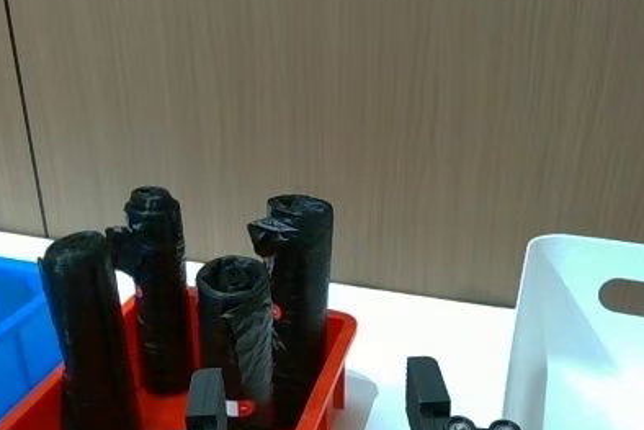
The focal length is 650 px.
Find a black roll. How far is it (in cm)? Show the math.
Location: (98, 406)
Opposite edges: (64, 362), (126, 352)
Apparent span = √((126 - 64)² + (362 - 352)²) = 63 px
Actual span ≈ 3.6 cm
Distance = focal length × actual span / apparent span = 650 × 3.6 / 63 = 37.1 cm
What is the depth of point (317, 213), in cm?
42.2
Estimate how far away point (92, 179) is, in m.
0.719
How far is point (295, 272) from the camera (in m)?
0.426
